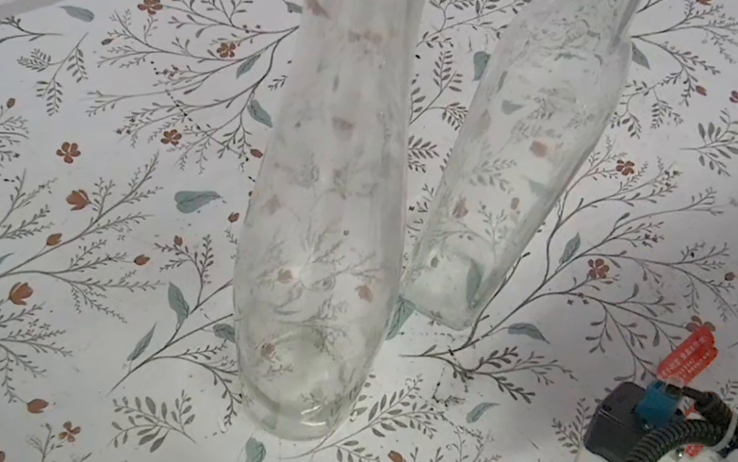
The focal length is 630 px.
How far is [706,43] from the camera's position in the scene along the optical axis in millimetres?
581

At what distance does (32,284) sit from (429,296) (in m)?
0.256

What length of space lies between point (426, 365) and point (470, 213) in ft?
0.357

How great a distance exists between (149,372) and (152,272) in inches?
2.58

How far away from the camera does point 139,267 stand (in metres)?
0.408

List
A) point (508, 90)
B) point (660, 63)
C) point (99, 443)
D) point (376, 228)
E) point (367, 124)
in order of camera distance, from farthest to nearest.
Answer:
1. point (660, 63)
2. point (99, 443)
3. point (508, 90)
4. point (376, 228)
5. point (367, 124)

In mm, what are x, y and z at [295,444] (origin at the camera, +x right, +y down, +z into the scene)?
(-46, 121, 365)

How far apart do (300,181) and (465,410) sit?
0.244 meters

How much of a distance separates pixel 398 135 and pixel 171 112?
33.4 centimetres

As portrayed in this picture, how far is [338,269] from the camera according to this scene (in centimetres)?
21.8

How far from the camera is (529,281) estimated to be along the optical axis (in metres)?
0.443

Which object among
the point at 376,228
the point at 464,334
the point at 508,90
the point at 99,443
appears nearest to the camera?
the point at 376,228

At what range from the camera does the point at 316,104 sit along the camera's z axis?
0.173 m

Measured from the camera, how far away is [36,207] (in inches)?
16.47

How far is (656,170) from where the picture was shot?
50.7cm

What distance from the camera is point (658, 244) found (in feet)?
1.556

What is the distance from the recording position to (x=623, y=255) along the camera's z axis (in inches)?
18.31

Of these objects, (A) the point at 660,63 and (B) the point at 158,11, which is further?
(A) the point at 660,63

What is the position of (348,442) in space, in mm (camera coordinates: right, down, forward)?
(-14, 121, 369)

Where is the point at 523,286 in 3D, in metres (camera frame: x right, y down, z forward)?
(0.103, 0.038, 0.441)

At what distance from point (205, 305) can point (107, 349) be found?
66 mm

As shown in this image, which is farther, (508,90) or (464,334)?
(464,334)

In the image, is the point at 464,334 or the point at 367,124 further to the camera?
the point at 464,334
